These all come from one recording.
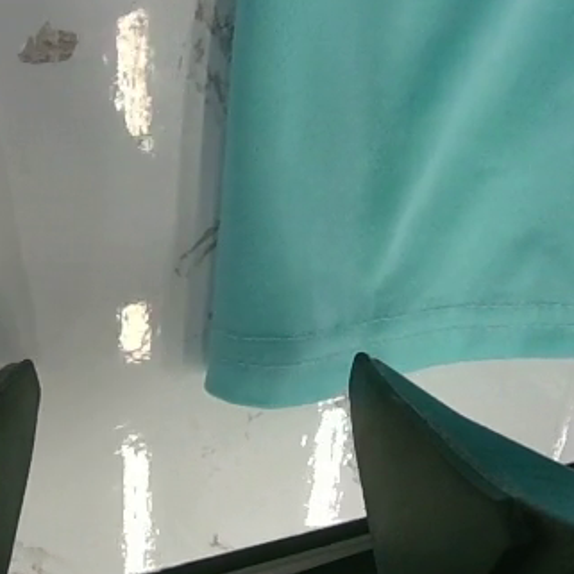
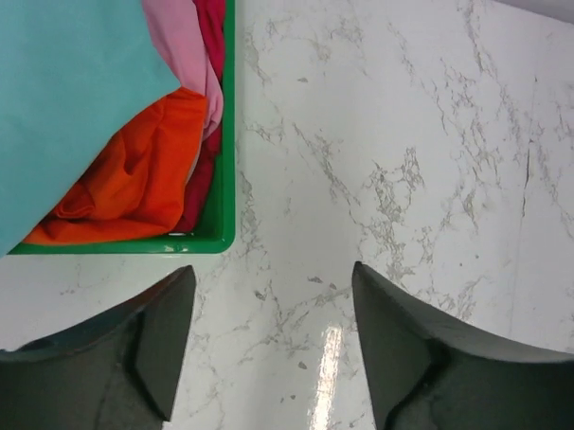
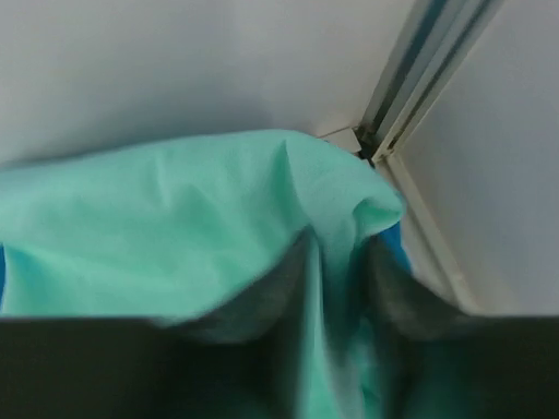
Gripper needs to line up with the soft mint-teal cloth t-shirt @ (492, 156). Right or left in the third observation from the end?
Right
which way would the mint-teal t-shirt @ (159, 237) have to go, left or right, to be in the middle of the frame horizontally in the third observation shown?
Right
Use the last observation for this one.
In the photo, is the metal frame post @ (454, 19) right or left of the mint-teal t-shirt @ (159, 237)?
Right
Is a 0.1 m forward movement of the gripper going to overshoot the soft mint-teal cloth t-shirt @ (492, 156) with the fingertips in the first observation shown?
Yes
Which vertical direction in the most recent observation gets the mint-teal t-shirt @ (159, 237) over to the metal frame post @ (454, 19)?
Up
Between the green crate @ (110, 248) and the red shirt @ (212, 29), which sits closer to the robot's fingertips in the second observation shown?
The green crate
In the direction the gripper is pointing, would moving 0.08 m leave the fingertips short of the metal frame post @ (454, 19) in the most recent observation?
Yes
